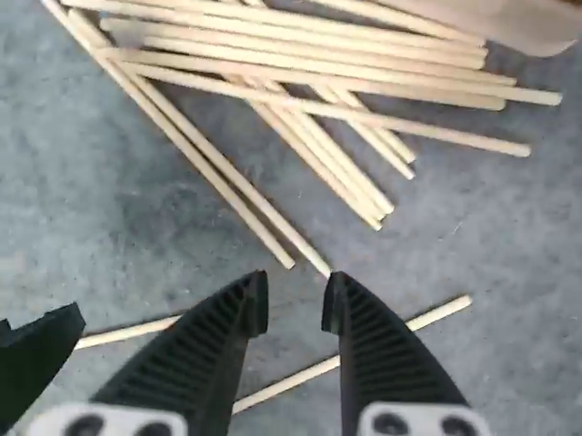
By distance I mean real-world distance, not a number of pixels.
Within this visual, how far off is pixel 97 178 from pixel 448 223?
19.0 centimetres

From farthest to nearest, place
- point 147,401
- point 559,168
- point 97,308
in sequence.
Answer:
point 97,308 → point 559,168 → point 147,401

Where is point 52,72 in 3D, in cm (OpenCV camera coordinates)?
(-12.9, -7.7, 21.4)

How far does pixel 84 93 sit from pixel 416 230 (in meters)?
0.188

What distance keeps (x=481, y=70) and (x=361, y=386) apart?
6.69 inches

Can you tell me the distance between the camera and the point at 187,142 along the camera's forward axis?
8.41 inches

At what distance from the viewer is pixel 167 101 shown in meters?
0.210

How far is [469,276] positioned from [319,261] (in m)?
0.080

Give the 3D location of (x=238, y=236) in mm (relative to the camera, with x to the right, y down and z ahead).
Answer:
(-34, 10, 225)

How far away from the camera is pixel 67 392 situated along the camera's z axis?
25.9 centimetres

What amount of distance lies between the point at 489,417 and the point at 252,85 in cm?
22.6

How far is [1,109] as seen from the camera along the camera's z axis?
22.1cm

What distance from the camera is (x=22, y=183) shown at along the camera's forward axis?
9.04 inches

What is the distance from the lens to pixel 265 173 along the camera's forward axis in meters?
0.216

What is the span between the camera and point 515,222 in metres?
0.211

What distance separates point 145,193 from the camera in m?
0.224

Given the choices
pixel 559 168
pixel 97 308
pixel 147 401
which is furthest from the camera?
pixel 97 308

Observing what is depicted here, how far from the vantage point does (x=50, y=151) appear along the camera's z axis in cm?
22.4

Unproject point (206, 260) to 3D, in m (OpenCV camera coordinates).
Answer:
(-0.052, 0.023, 0.230)

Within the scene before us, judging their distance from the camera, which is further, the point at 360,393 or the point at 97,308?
the point at 97,308

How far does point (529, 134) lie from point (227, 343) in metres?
0.180

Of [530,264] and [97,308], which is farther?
[97,308]
